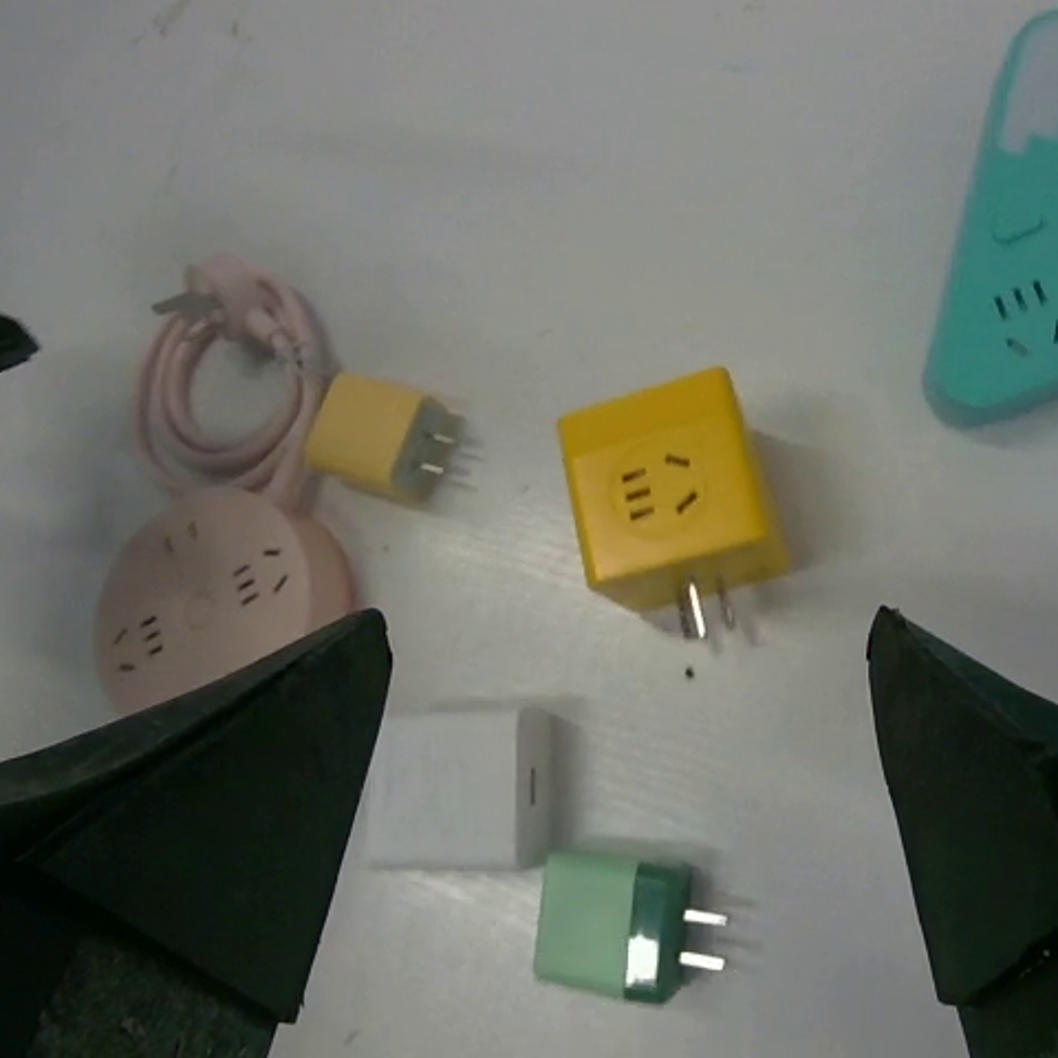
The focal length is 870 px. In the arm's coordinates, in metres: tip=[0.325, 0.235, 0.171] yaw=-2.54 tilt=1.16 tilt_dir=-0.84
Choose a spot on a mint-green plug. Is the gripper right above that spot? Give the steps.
Mint-green plug: at (622, 929)
Spot straight below the gripper: (774, 698)
Offset right in the picture ≈ -0.044 m
Offset up in the picture ≈ -0.072 m
Picture right, in the arm's axes = (cos(yaw), sin(yaw)) = (cos(-2.54), sin(-2.54)) = (-0.824, -0.566)
Picture up, in the arm's axes = (-sin(yaw), cos(yaw)) = (0.566, -0.824)
Move = offset right × picture right + offset up × picture up = -0.044 × (-0.824, -0.566) + (-0.072) × (0.566, -0.824) = (-0.004, 0.084) m
New position = tip + move = (0.325, 0.235) + (-0.004, 0.084) = (0.321, 0.319) m
Distance to move = √((-0.004)² + 0.084²) = 0.084 m
Lined up (within 0.02 m)? 0.084 ≥ 0.02, so no
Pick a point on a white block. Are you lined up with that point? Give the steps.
White block: at (457, 785)
Spot straight below the gripper: (774, 698)
Offset right in the picture ≈ -0.102 m
Offset up in the picture ≈ -0.029 m
Picture right, in the arm's axes = (cos(yaw), sin(yaw)) = (cos(-2.54), sin(-2.54)) = (-0.824, -0.566)
Picture up, in the arm's axes = (-sin(yaw), cos(yaw)) = (0.566, -0.824)
Move = offset right × picture right + offset up × picture up = -0.102 × (-0.824, -0.566) + (-0.029) × (0.566, -0.824) = (0.068, 0.082) m
New position = tip + move = (0.325, 0.235) + (0.068, 0.082) = (0.393, 0.317) m
Distance to move = √(0.068² + 0.082²) = 0.107 m
Lined up (within 0.02 m)? 0.107 ≥ 0.02, so no
